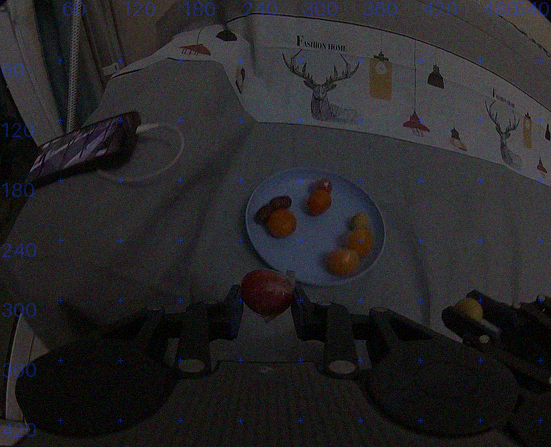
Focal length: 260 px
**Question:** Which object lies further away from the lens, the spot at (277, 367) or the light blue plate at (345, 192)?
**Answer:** The light blue plate at (345, 192)

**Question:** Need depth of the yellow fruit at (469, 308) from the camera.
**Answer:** About 5.4 in

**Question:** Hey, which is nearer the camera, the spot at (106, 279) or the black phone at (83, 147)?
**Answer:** The spot at (106, 279)

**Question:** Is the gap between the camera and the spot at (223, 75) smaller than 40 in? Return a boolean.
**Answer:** True

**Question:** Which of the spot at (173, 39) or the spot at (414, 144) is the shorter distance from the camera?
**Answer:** The spot at (173, 39)

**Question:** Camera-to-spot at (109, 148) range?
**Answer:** About 7.7 in

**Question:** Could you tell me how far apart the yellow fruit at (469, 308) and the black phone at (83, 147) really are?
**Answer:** About 14.4 in

